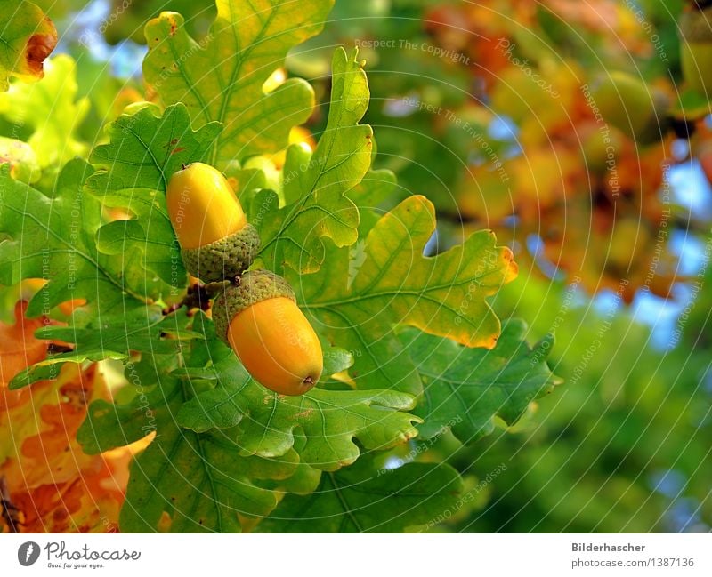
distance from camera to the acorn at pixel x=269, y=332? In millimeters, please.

About 290 millimetres.

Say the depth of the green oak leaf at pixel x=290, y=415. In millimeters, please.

About 311 millimetres.

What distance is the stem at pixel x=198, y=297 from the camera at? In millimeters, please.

About 321 millimetres.

